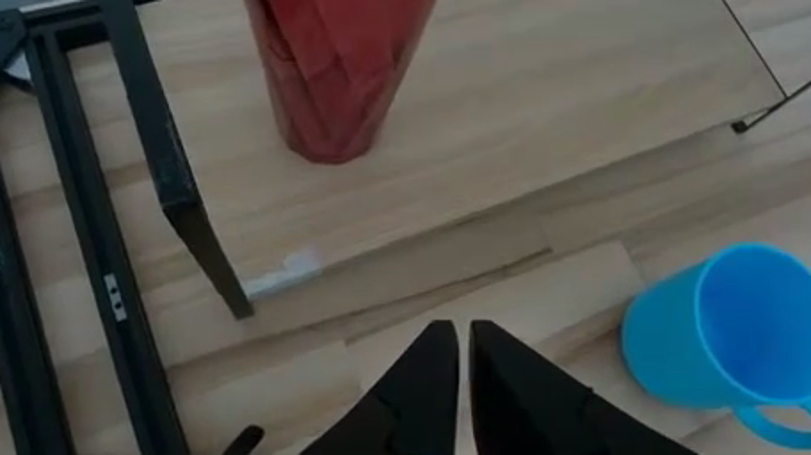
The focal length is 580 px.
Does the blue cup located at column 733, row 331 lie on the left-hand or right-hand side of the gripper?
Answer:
Right
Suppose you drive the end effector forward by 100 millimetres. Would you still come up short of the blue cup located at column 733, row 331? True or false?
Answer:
True
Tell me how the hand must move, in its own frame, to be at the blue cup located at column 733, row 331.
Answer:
195 millimetres to the right, 118 millimetres down and 232 millimetres forward
